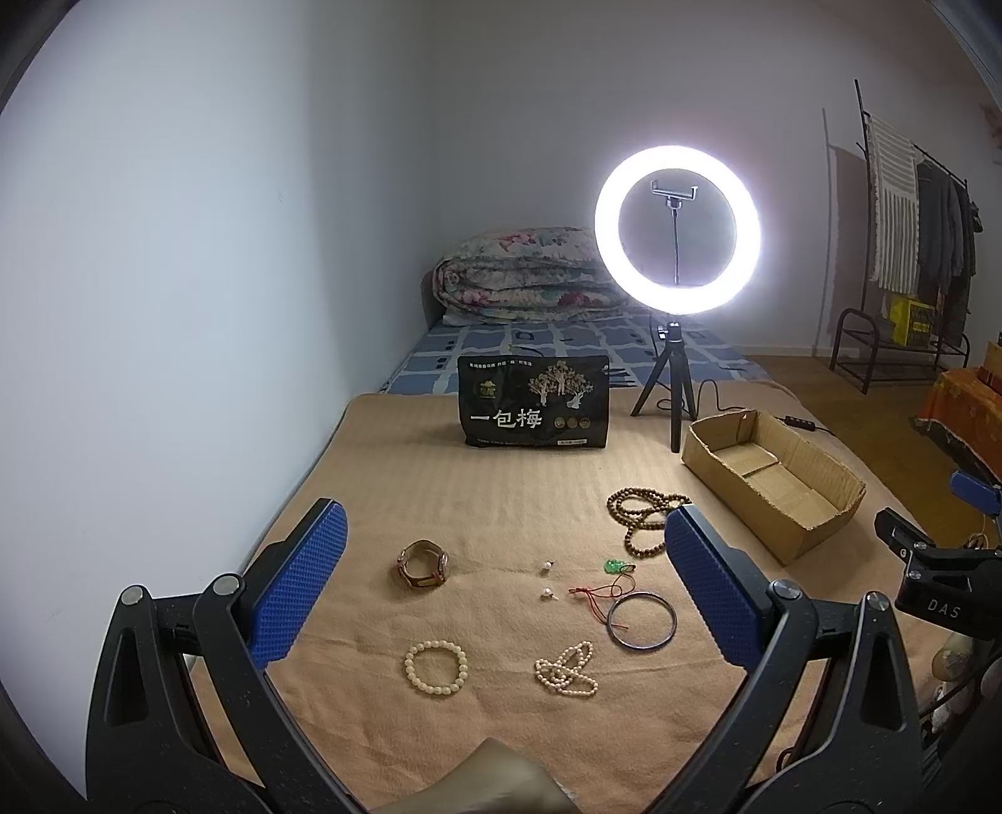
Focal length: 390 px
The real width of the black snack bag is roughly 14.6 cm.
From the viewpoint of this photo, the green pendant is 38.7 cm away.
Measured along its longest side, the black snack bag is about 23.8 cm.
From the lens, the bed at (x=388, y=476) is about 56.1 cm away.
